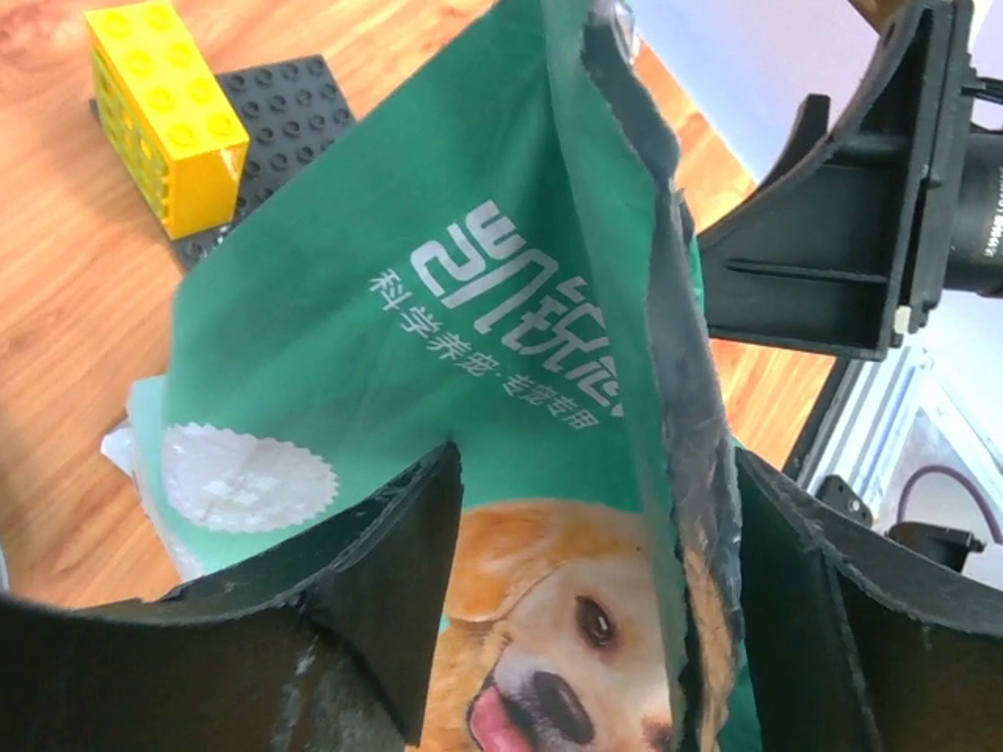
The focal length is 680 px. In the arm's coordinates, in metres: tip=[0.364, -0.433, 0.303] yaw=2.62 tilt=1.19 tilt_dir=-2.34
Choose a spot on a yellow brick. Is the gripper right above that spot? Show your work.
Yellow brick: at (170, 121)
Spot straight below the gripper: (334, 508)
Gap right in the picture ≈ -0.101 m
Gap up in the picture ≈ 0.147 m
Picture right, in the arm's axes = (cos(yaw), sin(yaw)) = (cos(2.62), sin(2.62)) = (-0.867, 0.498)
Picture up, in the arm's axes = (-sin(yaw), cos(yaw)) = (-0.498, -0.867)
Move = gap right × picture right + gap up × picture up = -0.101 × (-0.867, 0.498) + 0.147 × (-0.498, -0.867) = (0.014, -0.178) m
New position = tip + move = (0.364, -0.433) + (0.014, -0.178) = (0.378, -0.611) m
Distance to move = √(0.014² + (-0.178)²) = 0.179 m
Lined up (within 0.02 m)? 0.179 ≥ 0.02, so no
